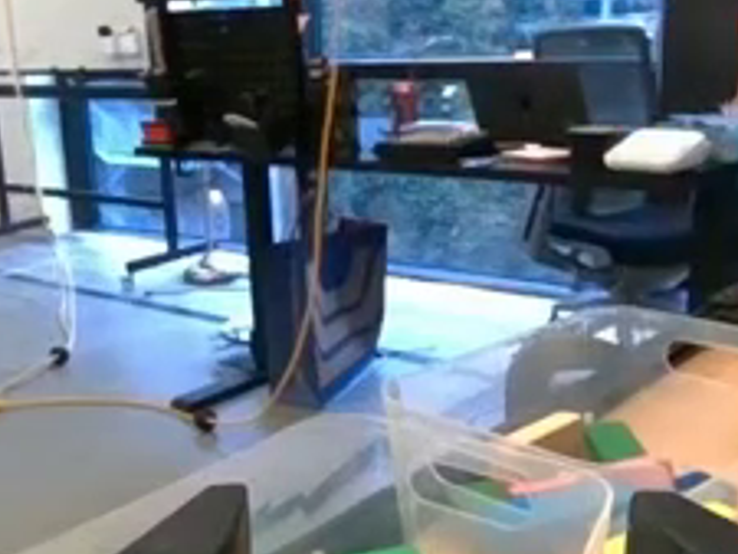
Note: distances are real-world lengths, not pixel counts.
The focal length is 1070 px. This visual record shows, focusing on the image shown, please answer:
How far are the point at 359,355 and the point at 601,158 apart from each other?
129.1 cm

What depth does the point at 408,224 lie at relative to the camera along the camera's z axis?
145.04 inches

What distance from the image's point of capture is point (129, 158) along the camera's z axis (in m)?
4.67

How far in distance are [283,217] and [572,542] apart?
9.183 feet

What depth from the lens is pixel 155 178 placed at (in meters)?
4.61

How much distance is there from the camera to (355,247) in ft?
10.48

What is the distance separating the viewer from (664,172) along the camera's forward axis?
2.01 metres

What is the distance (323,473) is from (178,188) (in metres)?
4.07

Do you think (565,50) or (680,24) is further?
(680,24)

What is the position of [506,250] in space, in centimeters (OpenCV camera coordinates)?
(44.2, -7.9, 349.0)

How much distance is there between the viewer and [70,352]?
11.668 feet

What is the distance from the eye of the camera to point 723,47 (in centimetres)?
307.7

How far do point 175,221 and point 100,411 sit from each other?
1.53 m

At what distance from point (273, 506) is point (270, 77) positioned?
210.2 centimetres

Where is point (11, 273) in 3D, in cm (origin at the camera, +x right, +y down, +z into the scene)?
(-158.0, -1.2, 462.7)

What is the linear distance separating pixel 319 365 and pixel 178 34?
1004 millimetres

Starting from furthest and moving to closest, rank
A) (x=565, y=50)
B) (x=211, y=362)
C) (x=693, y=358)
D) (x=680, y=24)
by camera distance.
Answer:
(x=211, y=362), (x=680, y=24), (x=565, y=50), (x=693, y=358)

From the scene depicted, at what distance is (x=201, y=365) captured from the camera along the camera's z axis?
133.15 inches

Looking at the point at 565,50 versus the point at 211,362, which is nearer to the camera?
the point at 565,50

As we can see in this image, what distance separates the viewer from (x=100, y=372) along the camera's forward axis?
334.9cm

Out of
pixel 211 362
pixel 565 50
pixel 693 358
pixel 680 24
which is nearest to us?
pixel 693 358

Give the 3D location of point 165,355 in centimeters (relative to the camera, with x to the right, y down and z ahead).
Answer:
(-67.3, 26.2, 347.0)
